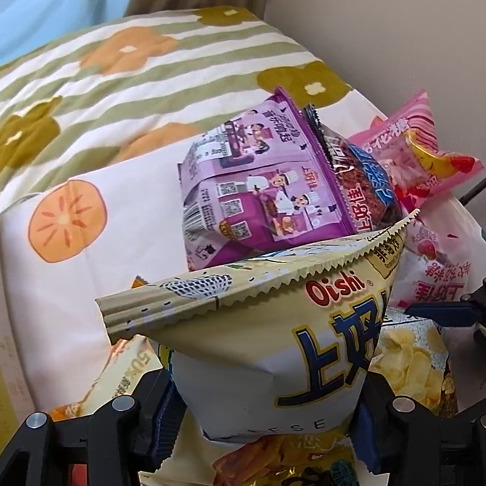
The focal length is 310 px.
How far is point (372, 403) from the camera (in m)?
0.080
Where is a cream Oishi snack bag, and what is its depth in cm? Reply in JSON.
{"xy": [265, 346], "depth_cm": 6.9}
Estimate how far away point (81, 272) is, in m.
0.214
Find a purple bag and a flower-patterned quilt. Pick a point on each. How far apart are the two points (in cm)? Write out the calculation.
Purple bag: pixel (260, 190), depth: about 18.0 cm
Flower-patterned quilt: pixel (107, 94), depth: about 56.1 cm
Difference in the image plane: about 49.9 cm
Depth difference = 56.1 - 18.0 = 38.1 cm
Total distance = sqrt(difference in the image plane^2 + depth difference^2) = sqrt(49.9^2 + 38.1^2) = 62.8 cm
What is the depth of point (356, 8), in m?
0.659
